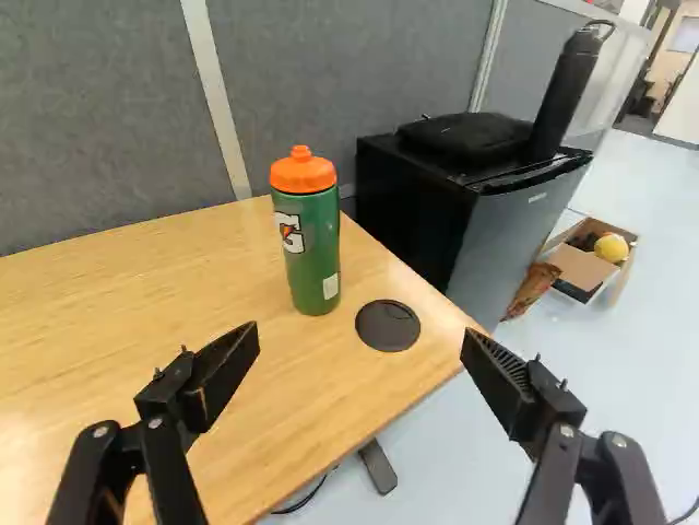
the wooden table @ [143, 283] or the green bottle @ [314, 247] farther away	wooden table
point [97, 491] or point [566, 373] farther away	point [566, 373]
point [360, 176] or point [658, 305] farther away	point [658, 305]
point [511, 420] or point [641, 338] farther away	point [641, 338]
